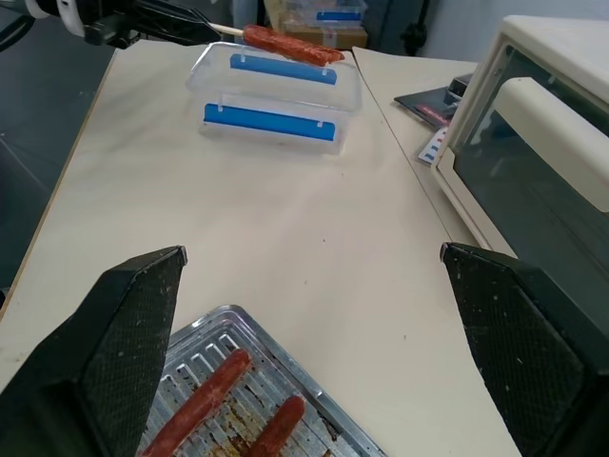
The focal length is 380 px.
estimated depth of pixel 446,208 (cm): 41.7
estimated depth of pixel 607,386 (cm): 5.5
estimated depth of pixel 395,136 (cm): 50.8
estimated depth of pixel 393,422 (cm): 25.7
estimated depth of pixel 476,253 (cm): 8.7
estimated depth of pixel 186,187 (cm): 38.4
